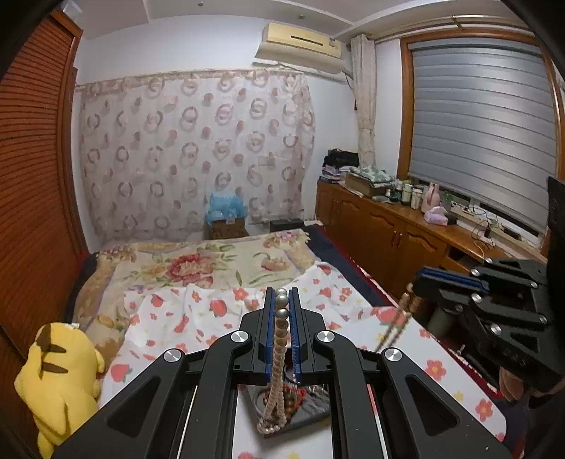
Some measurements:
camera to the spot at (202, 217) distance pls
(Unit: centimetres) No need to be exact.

About 200 centimetres.

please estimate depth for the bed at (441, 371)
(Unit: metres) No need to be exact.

About 0.29 metres.

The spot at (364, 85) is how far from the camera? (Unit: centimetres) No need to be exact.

About 164 centimetres.

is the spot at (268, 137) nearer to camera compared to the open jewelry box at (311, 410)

No.

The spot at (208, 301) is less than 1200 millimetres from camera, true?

Yes.

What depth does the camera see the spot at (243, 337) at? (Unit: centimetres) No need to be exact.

About 8 centimetres.

